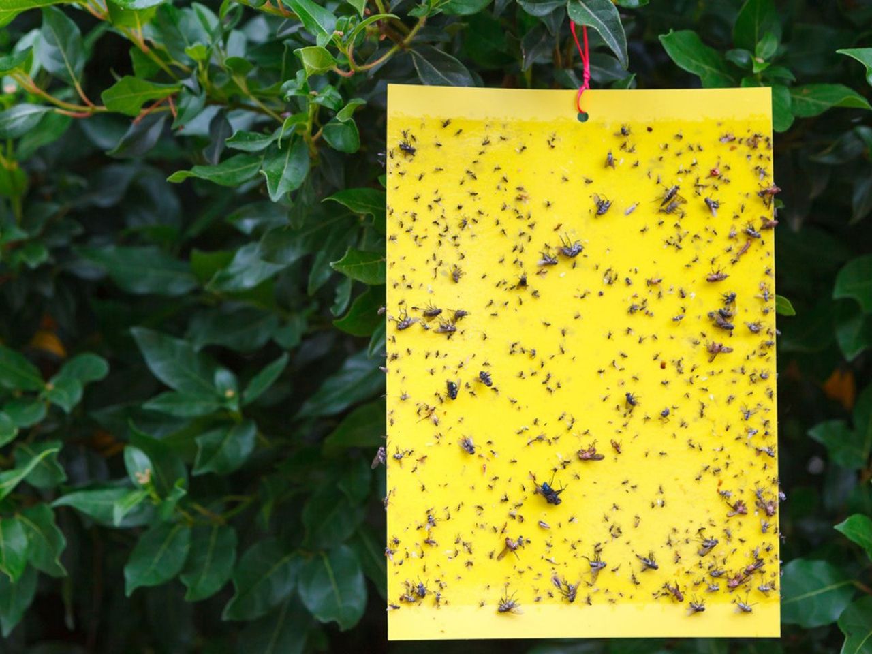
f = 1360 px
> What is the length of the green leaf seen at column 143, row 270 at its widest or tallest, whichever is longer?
2.3 inches.
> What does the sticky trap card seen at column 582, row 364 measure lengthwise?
7.4 inches.
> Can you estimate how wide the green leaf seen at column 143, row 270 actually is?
1.0 inches.
